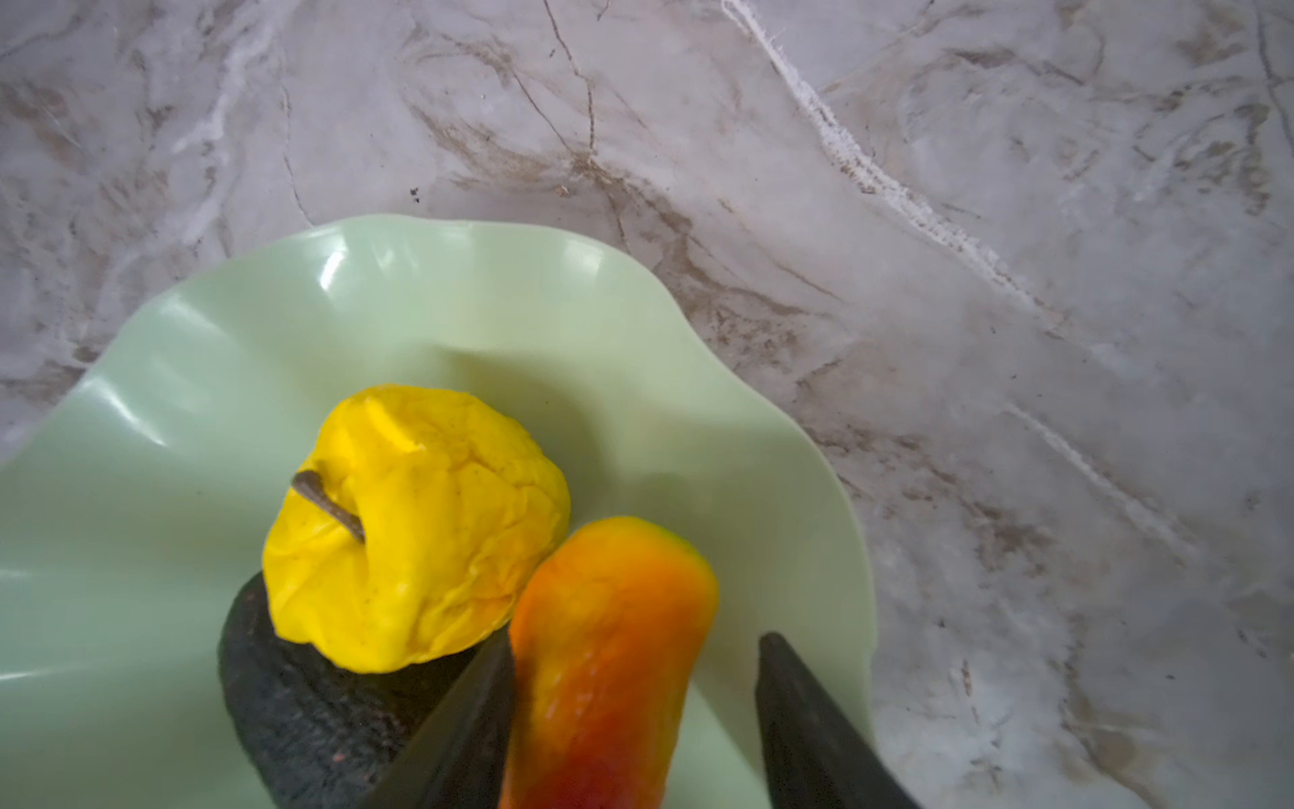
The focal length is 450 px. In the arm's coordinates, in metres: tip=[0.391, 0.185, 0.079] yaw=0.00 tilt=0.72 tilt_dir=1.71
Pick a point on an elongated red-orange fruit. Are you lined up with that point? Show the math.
Elongated red-orange fruit: at (601, 658)
Where the gripper would land if lowered straight down: (633, 658)
Error right in the picture ≈ -0.005 m
Error up in the picture ≈ 0.002 m
Picture right, in the arm's axes = (cos(yaw), sin(yaw)) = (cos(0.00), sin(0.00)) = (1.000, 0.000)
Picture up, in the arm's axes = (-sin(yaw), cos(yaw)) = (0.000, 1.000)
Move = error right × picture right + error up × picture up = -0.005 × (1.000, 0.000) + 0.002 × (0.000, 1.000) = (-0.005, 0.002) m
Target = tip + move = (0.391, 0.185) + (-0.005, 0.002) = (0.386, 0.187) m
Length of the move = √((-0.005)² + 0.002²) = 0.005 m
Lined up (within 0.02 m)? 0.005 < 0.02, so yes
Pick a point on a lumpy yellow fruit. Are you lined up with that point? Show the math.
Lumpy yellow fruit: at (419, 534)
Where the gripper would land if lowered straight down: (633, 658)
Error right in the picture ≈ -0.046 m
Error up in the picture ≈ 0.023 m
Picture right, in the arm's axes = (cos(yaw), sin(yaw)) = (cos(0.00), sin(0.00)) = (1.000, 0.000)
Picture up, in the arm's axes = (-sin(yaw), cos(yaw)) = (0.000, 1.000)
Move = error right × picture right + error up × picture up = -0.046 × (1.000, 0.000) + 0.023 × (0.000, 1.000) = (-0.046, 0.023) m
Target = tip + move = (0.391, 0.185) + (-0.046, 0.023) = (0.345, 0.208) m
Length of the move = √((-0.046)² + 0.023²) = 0.051 m
Lined up (within 0.02 m)? 0.051 ≥ 0.02, so no
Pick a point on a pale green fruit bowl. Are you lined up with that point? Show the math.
Pale green fruit bowl: at (456, 301)
Where the gripper would land if lowered straight down: (633, 658)
Error right in the picture ≈ -0.049 m
Error up in the picture ≈ 0.080 m
Picture right, in the arm's axes = (cos(yaw), sin(yaw)) = (cos(0.00), sin(0.00)) = (1.000, 0.000)
Picture up, in the arm's axes = (-sin(yaw), cos(yaw)) = (0.000, 1.000)
Move = error right × picture right + error up × picture up = -0.049 × (1.000, 0.000) + 0.080 × (0.000, 1.000) = (-0.049, 0.080) m
Target = tip + move = (0.391, 0.185) + (-0.049, 0.080) = (0.342, 0.265) m
Length of the move = √((-0.049)² + 0.080²) = 0.094 m
Lined up (within 0.02 m)? 0.094 ≥ 0.02, so no
